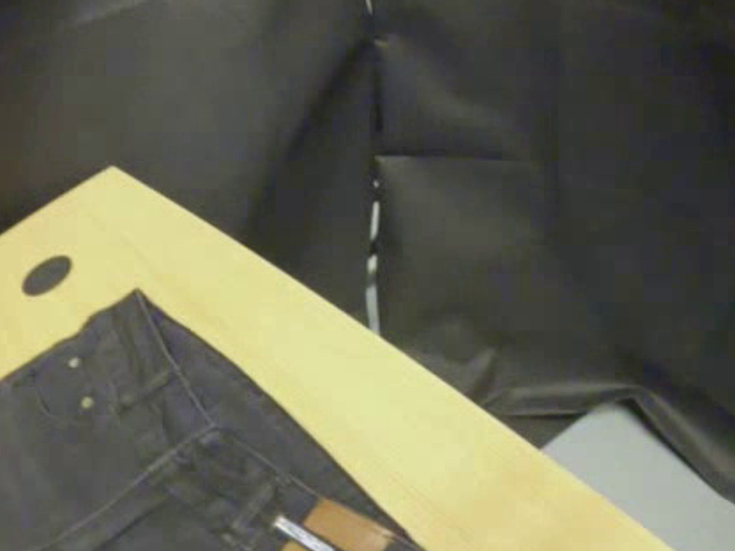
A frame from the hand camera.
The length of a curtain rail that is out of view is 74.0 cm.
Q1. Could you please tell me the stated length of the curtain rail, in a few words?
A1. 74.0 cm

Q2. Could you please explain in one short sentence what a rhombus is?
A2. A rhombus is a flat four-sided shape whose sides are all equal in length.

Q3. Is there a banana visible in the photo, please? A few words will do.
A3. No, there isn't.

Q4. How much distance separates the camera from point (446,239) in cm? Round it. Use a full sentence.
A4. The depth at point (446,239) is 96 centimetres.

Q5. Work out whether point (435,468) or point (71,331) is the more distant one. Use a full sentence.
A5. Of point (435,468) and point (71,331), the one farther from the camera is point (71,331).

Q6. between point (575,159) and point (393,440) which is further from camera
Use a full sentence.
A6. Of the pair point (575,159) and point (393,440), the one farther out is point (575,159).

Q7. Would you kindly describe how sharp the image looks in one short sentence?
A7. The image looks rather soft and slightly blurry.

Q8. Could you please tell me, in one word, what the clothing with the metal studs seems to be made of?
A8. Denim

